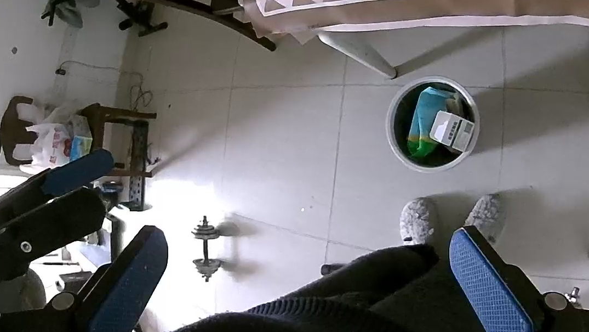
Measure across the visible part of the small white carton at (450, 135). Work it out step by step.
True span: about 8.2 cm
Opposite edges: (446, 147), (458, 115)
Apparent span = sqrt((458 - 446)^2 + (147 - 115)^2) = 34 px
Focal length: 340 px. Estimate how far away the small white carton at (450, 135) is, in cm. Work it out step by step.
Distance from the camera = focal length * true span / apparent span = 340 * 8.2 / 34 = 82.0 cm
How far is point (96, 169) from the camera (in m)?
0.20
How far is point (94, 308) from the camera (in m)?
0.07
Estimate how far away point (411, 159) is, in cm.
87.7
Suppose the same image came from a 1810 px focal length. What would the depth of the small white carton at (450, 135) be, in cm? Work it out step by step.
Distance from the camera = focal length * true span / apparent span = 1810 * 8.2 / 34 = 436.5 cm
